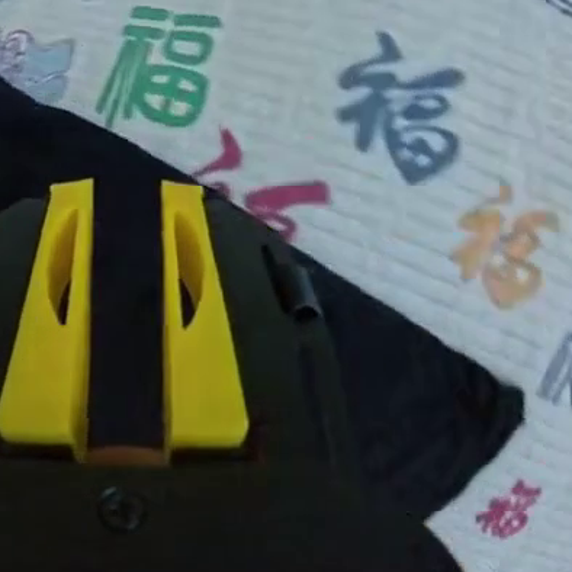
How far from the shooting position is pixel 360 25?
9.01 inches

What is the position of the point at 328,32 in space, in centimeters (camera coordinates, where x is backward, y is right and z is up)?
(-23.2, 3.7, 15.4)

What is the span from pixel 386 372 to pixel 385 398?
17 millimetres

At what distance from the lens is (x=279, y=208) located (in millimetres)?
255

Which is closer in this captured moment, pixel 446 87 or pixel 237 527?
pixel 237 527

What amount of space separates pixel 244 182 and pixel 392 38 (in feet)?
0.43

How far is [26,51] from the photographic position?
263 mm

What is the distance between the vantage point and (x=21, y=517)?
43mm

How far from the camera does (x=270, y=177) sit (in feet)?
0.83

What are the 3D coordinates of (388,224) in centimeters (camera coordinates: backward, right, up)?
(-24.8, 6.2, 3.4)

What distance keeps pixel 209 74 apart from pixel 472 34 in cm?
17.6

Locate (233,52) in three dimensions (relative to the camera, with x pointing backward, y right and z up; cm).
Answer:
(-24.3, -2.7, 15.3)

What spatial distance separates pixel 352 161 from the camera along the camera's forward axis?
245 mm

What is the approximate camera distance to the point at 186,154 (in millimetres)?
257

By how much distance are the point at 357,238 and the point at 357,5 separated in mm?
147

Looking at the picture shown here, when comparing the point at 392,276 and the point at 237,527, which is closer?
the point at 237,527

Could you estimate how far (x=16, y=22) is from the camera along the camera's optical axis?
10.21 inches

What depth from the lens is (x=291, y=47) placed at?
0.24 metres

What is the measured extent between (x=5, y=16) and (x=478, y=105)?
0.41 meters

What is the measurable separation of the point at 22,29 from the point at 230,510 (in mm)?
396
